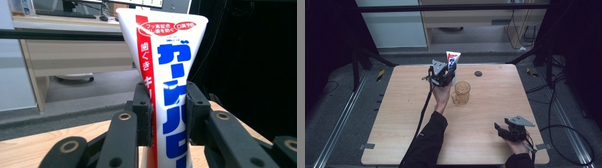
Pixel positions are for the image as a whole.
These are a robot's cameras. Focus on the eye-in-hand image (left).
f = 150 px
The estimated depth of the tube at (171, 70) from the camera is 0.086 m.
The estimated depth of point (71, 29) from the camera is 1.048 m.
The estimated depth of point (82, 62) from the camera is 1.256 m.
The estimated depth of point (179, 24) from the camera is 0.091 m.
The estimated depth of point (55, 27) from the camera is 1.002 m.
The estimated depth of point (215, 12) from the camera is 1.228 m.
